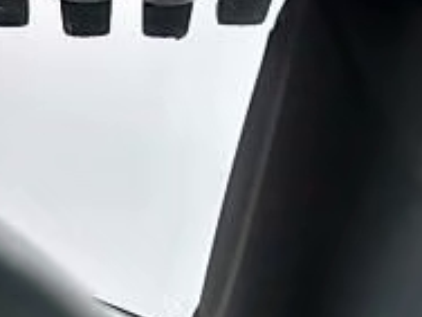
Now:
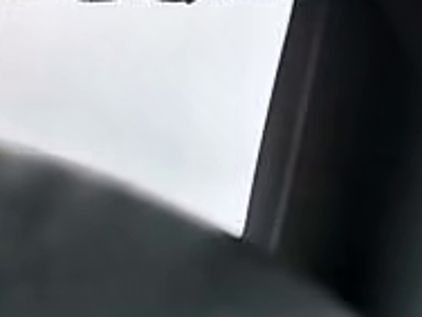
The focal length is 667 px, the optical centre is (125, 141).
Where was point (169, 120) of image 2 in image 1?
[121, 123]
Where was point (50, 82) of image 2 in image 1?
[4, 86]
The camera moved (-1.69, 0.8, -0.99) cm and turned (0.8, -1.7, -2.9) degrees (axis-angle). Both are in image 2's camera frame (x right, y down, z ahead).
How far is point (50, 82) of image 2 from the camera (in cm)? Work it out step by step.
Match in image 1: (4, 86)
Lens distortion: small
Without the rotation = (4, 86) rotated by (-0.8, 1.7, 2.9) degrees = (27, 90)
Disparity in x = 27 - 50 = -23 px
Pixels from centre = 27 - 125 = -98 px
Depth = (focal length * move right - pixels from centre * move ahead) / disparity = (667 * (-1.69) - (-98) * (-0.99)) / (-23) = (-1127.23 - 97.02) / (-23) = -1224.25 / (-23) = 53.2 cm
